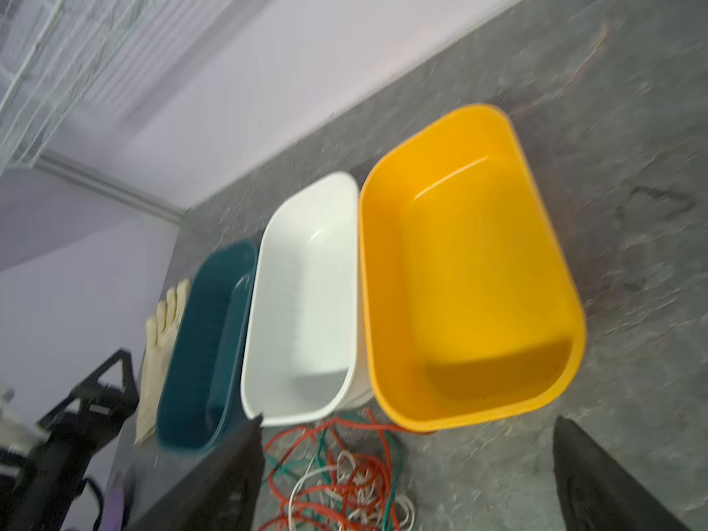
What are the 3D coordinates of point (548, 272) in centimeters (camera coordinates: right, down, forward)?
(16.0, 0.5, 25.5)

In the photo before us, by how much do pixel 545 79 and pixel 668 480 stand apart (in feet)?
1.082

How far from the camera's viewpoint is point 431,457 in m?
0.286

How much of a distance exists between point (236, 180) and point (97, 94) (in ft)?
0.792

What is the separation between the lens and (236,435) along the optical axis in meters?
0.101

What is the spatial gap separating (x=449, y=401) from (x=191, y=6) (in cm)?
56.5

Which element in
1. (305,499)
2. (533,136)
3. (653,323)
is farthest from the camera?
(305,499)

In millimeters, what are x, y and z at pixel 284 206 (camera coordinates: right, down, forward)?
(-85, -72, 448)

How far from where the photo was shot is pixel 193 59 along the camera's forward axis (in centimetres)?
54.7

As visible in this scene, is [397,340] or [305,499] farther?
[305,499]

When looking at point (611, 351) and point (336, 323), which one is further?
point (336, 323)

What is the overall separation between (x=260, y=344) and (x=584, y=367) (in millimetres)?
329

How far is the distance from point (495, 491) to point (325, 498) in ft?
0.581

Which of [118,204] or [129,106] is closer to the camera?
[129,106]

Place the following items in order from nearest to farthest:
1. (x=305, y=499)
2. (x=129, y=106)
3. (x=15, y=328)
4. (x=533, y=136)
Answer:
(x=533, y=136) → (x=305, y=499) → (x=129, y=106) → (x=15, y=328)

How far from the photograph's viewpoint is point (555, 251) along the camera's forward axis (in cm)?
19.8

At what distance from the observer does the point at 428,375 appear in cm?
29.9

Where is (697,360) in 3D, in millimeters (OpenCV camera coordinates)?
(217, 57, 183)

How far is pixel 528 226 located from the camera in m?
0.276

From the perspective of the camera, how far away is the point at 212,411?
521 mm

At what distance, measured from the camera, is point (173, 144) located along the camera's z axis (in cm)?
71.5

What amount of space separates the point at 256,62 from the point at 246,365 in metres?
0.422

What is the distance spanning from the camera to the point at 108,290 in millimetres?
805
